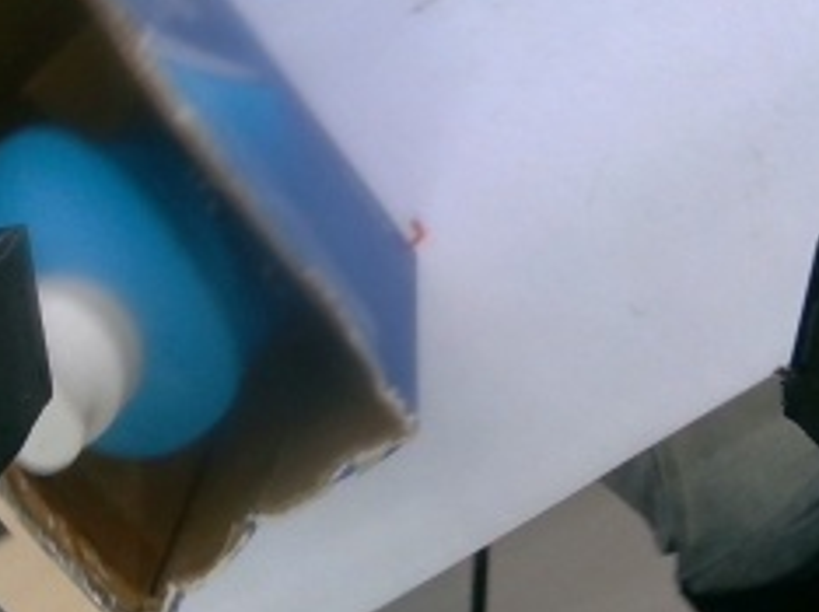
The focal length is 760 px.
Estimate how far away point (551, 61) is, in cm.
31.1
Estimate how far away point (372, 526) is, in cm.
36.6
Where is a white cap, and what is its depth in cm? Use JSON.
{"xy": [96, 354], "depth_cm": 14.9}
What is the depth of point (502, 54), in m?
0.31
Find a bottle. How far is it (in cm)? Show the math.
Position in the image: (155, 281)
Edges: (78, 134), (172, 449)
Apparent size = sqrt((172 - 78)**2 + (449 - 134)**2) = 329 px
Physical size ~ 8.0 cm
Depth = focal length * physical size / apparent size = 760 * 8.0 / 329 = 18.5 cm
